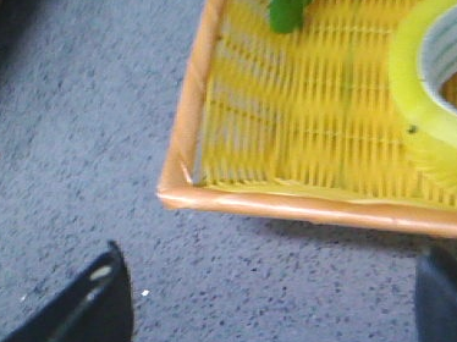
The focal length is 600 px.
From the end effector fingertips to the yellow basket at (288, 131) it is 226 mm.
